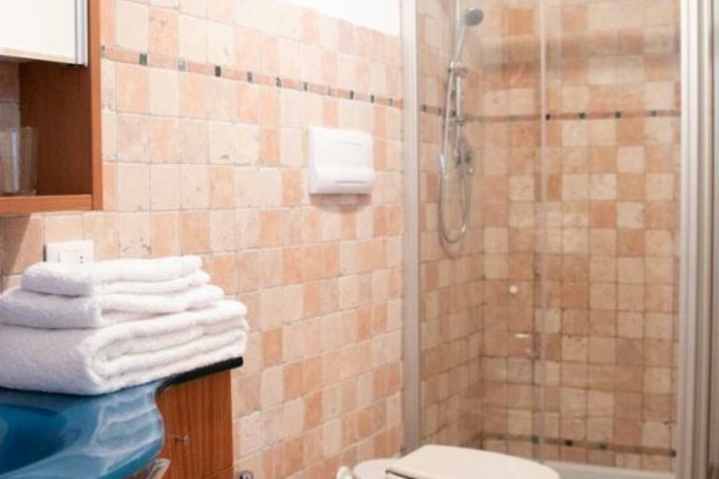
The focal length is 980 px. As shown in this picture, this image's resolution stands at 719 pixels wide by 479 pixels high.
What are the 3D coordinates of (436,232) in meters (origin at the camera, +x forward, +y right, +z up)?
(3.07, 0.24, 0.02)

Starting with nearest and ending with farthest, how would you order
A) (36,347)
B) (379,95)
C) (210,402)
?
(36,347)
(210,402)
(379,95)

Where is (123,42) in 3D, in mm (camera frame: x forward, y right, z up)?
(1824, -446, 373)

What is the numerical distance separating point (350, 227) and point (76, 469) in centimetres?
173

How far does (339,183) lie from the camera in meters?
2.57

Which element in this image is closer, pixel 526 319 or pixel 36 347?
pixel 36 347

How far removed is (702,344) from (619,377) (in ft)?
0.89

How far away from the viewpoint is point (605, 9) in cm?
292

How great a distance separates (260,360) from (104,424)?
1.08m

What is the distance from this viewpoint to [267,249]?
230cm

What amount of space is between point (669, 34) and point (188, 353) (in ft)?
6.23

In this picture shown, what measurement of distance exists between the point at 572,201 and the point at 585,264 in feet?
0.65

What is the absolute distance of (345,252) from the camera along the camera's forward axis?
8.76 feet

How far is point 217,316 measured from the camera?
1611 millimetres

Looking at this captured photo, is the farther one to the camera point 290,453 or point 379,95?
point 379,95

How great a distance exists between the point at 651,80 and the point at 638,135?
0.16 m

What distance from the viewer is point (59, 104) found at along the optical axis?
1.59 meters

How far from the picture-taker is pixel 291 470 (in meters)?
2.42

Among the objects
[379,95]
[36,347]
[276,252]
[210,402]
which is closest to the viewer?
[36,347]

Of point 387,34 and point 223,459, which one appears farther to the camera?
point 387,34

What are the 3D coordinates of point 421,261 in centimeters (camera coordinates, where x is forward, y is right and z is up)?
(306, 19, -7)

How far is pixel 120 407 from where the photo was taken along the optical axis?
131cm

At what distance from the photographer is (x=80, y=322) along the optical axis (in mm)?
1380
